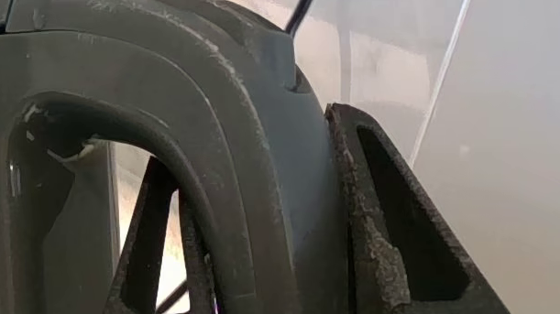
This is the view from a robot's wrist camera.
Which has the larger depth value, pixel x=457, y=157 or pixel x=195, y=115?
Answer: pixel x=457, y=157
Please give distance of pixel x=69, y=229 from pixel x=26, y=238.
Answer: Close to 1.0cm.
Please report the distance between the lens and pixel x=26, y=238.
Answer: 11.0cm from the camera.
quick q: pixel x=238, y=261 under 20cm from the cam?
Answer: Yes.
